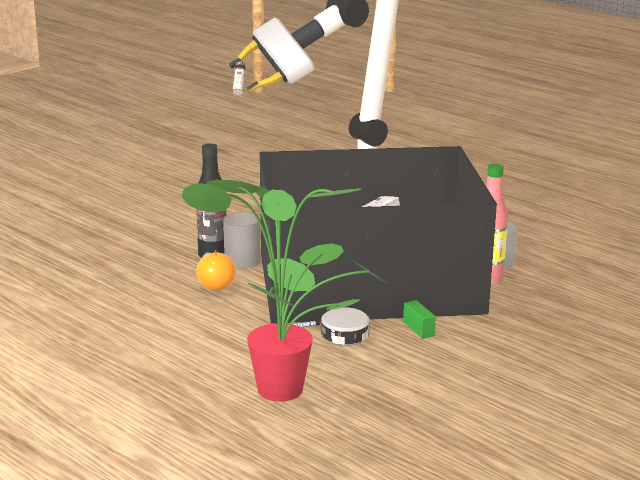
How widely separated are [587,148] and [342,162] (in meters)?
0.92

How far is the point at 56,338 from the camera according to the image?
2.06 m

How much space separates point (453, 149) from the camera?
2.34 metres

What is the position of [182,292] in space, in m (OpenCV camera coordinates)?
(-0.261, 0.099, 2.232)

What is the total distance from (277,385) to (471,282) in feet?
1.51

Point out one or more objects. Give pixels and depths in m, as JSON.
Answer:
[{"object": "can", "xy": [345, 326], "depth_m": 2.040}, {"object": "mug", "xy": [242, 239], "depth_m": 2.303}]

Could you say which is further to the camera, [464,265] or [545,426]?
[464,265]

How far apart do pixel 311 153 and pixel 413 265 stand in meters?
0.35

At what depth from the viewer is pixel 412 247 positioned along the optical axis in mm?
2088

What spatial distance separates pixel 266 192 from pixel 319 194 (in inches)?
7.08

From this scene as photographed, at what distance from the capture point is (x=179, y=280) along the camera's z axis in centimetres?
227.8

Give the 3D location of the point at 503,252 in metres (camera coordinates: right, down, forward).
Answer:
(0.352, 0.024, 2.261)

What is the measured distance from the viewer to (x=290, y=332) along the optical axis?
6.221 feet

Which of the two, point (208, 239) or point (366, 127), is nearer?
point (208, 239)

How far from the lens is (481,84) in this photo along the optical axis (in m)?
3.49

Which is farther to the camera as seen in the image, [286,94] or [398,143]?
[286,94]

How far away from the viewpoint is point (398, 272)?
210.6 centimetres

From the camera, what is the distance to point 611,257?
2.39 metres
